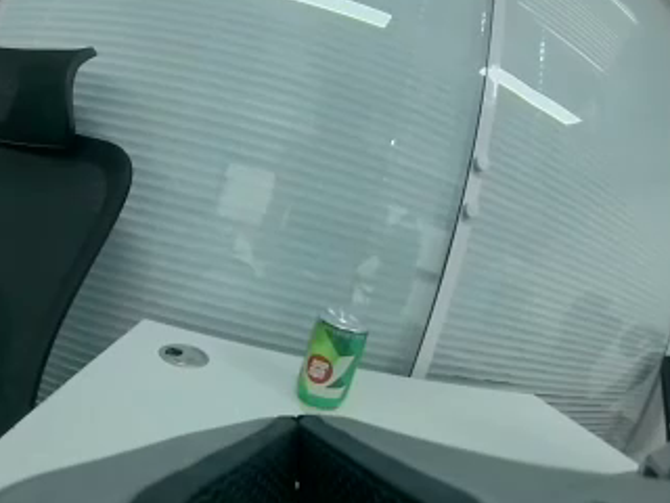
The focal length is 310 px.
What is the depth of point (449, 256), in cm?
57.2
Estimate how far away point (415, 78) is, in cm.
53.7
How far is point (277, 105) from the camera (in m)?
0.521
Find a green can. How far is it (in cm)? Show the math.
Pixel: (338, 338)
Opposite edges: (305, 351), (357, 368)
Apparent size = sqrt((357 - 305)**2 + (368 - 351)**2) = 55 px
Physical size ~ 6.3 cm
Distance = focal length * physical size / apparent size = 310 * 6.3 / 55 = 35.5 cm
